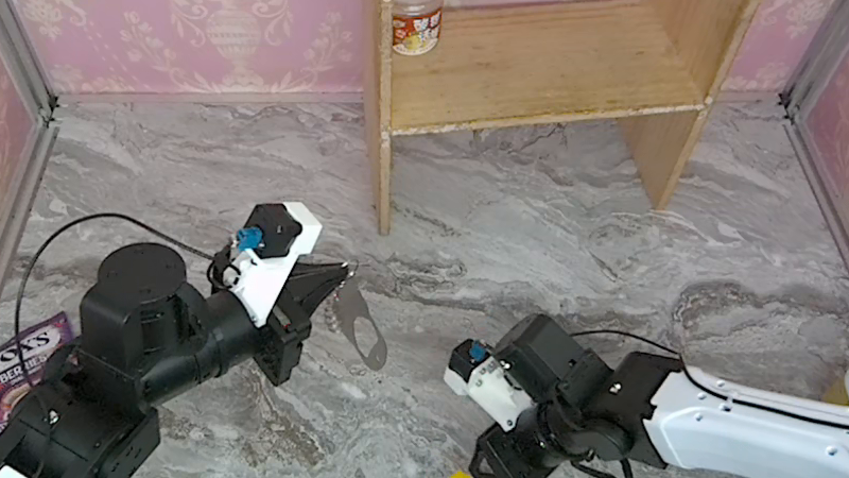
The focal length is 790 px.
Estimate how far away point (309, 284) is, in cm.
63.0
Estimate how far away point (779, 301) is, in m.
1.005
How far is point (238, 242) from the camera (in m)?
0.548
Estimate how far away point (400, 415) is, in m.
0.906
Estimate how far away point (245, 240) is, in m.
0.546
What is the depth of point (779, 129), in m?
1.210
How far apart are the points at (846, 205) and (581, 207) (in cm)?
40.5
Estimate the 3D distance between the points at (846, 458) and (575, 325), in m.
0.505
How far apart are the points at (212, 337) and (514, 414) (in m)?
0.338
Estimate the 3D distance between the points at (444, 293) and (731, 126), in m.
0.541
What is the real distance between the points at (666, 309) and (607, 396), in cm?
41.0
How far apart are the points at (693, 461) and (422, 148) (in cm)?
66.4
